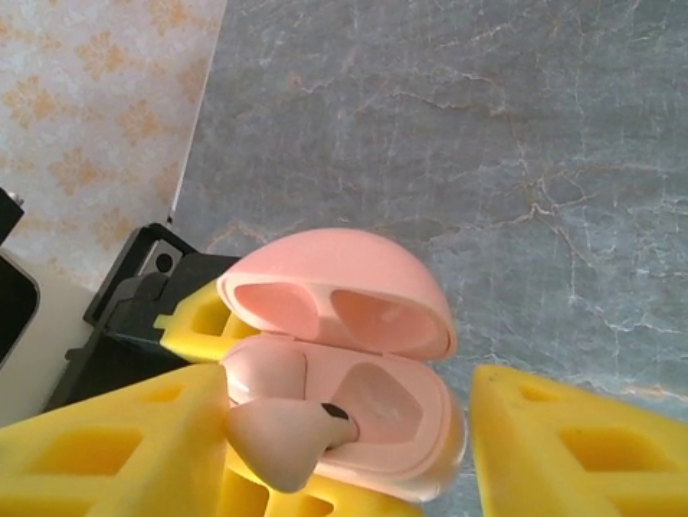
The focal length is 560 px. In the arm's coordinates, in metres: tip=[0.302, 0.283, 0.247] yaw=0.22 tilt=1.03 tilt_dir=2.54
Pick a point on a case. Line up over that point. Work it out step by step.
Case: at (386, 406)
Going straight down, the gripper lands at: (350, 389)
Gap right in the picture ~ -0.001 m
Gap up in the picture ~ -0.004 m
Picture right, in the arm's axes = (cos(yaw), sin(yaw)) = (cos(0.22), sin(0.22)) = (0.976, 0.218)
Picture up, in the arm's axes = (-sin(yaw), cos(yaw)) = (-0.218, 0.976)
Move = gap right * picture right + gap up * picture up = -0.001 * (0.976, 0.218) + (-0.004) * (-0.218, 0.976) = (0.000, -0.004) m
Goal = tip + move = (0.302, 0.283) + (0.000, -0.004) = (0.302, 0.279) m
Distance to move = sqrt(0.000**2 + (-0.004)**2) = 0.004 m
Lined up before moving (within 0.02 m)? 0.004 < 0.02, so yes
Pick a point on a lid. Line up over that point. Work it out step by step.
Lid: at (336, 298)
Going straight down, the gripper lands at: (350, 389)
Gap right in the picture ~ -0.004 m
Gap up in the picture ~ 0.015 m
Picture right, in the arm's axes = (cos(yaw), sin(yaw)) = (cos(0.22), sin(0.22)) = (0.976, 0.218)
Picture up, in the arm's axes = (-sin(yaw), cos(yaw)) = (-0.218, 0.976)
Move = gap right * picture right + gap up * picture up = -0.004 * (0.976, 0.218) + 0.015 * (-0.218, 0.976) = (-0.007, 0.014) m
Goal = tip + move = (0.302, 0.283) + (-0.007, 0.014) = (0.295, 0.297) m
Distance to move = sqrt((-0.007)**2 + 0.014**2) = 0.016 m
Lined up before moving (within 0.02 m)? 0.016 < 0.02, so yes
